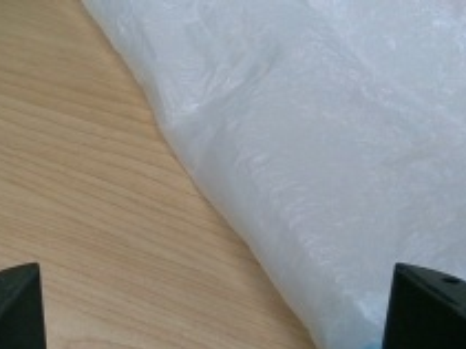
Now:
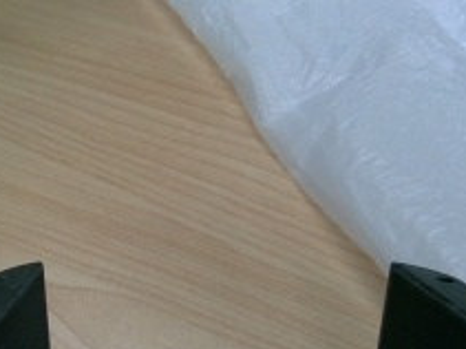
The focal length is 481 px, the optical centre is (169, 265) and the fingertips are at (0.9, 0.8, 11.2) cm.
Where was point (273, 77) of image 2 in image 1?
[177, 84]
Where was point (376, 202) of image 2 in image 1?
[251, 195]
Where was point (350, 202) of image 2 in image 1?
[231, 196]
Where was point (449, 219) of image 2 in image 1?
[310, 208]
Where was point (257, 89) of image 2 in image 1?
[162, 95]
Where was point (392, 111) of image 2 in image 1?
[276, 112]
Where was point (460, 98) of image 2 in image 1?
[339, 99]
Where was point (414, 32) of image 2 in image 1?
[306, 39]
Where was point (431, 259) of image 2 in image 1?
[291, 244]
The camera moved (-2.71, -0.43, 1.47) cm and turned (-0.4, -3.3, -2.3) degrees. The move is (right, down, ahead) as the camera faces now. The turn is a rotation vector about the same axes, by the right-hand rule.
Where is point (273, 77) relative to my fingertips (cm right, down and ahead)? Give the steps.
Match in image 1: (177, 84)
Lens distortion: small
Without the rotation = (177, 84) rotated by (0.4, 3.3, 2.3) degrees = (212, 81)
Parallax in x = 212 − 273 = -61 px
Pixels from centre = 212 − 169 = 43 px
Depth = (focal length × move right − pixels from centre × move ahead) / parallax = (481 × (-2.71) − 43 × 1.47) / (-61) = (-1303.51 − 63.21) / (-61) = -1366.72 / (-61) = 22.4 cm
Right of the camera = (x − centre x) × depth / focal length = (273 − 169) × 22.4 / 481 = 4.8 cm
Down from the camera = (y − centre y) × depth / focal length = (77 − 265) × 22.4 / 481 = -8.8 cm
Offset = (right, down, depth) − fingertips = (4.8, -8.8, 22.4) − (0.9, 0.8, 11.2) = (3.9, -9.6, 11.2) cm
Would the fingertips close on that exact spot? no
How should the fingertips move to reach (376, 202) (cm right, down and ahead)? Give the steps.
Match in image 1: (251, 195)
Lens distortion: small
Without the rotation = (251, 195) rotated by (0.4, 3.3, 2.3) degrees = (283, 195)
Parallax in x = 283 − 376 = -93 px
Pixels from centre = 283 − 169 = 114 px
Depth = (focal length × move right − pixels from centre × move ahead) / parallax = (481 × (-2.71) − 114 × 1.47) / (-93) = (-1303.51 − 167.58) / (-93) = -1471.09 / (-93) = 15.8 cm
Right of the camera = (x − centre x) × depth / focal length = (376 − 169) × 15.8 / 481 = 6.8 cm
Down from the camera = (y − centre y) × depth / focal length = (202 − 265) × 15.8 / 481 = -2.1 cm
Offset = (right, down, depth) − fingertips = (6.8, -2.1, 15.8) − (0.9, 0.8, 11.2) = (5.9, -2.9, 4.6) cm
Would the fingertips close on that exact spot? no
